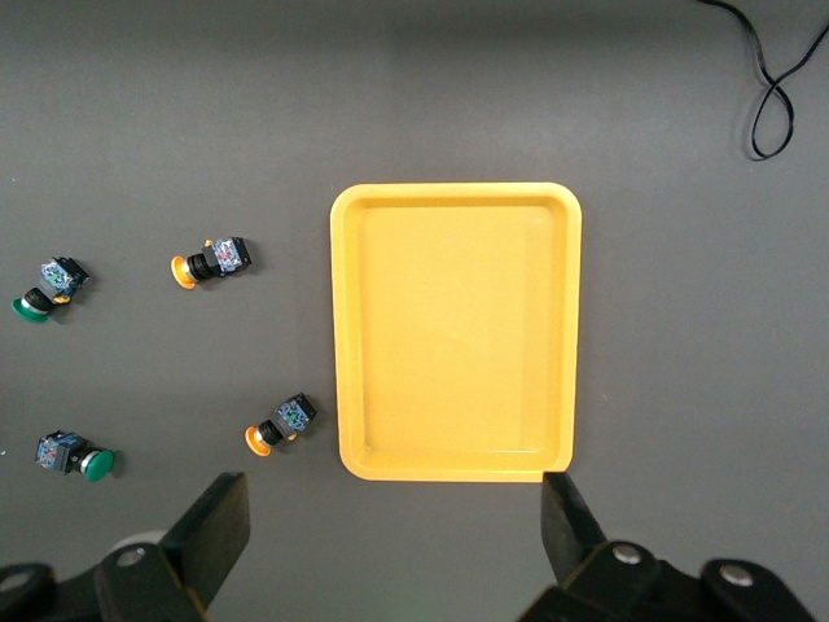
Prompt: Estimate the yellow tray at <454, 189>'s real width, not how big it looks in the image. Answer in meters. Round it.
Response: 0.27 m

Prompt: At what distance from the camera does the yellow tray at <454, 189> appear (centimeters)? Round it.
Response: 52 cm

